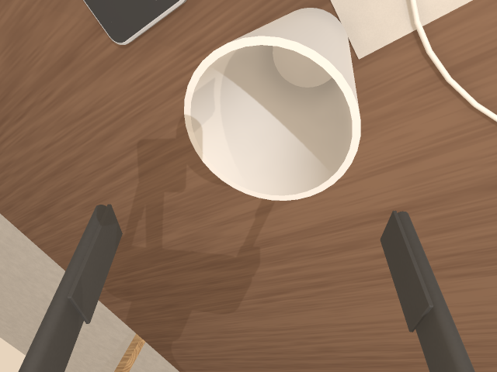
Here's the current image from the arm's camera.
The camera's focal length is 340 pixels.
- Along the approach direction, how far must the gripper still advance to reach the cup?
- 104 mm
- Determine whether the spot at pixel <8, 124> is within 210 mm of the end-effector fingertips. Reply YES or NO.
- NO
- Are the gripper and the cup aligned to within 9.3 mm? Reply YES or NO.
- NO
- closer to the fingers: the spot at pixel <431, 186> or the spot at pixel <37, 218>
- the spot at pixel <431, 186>
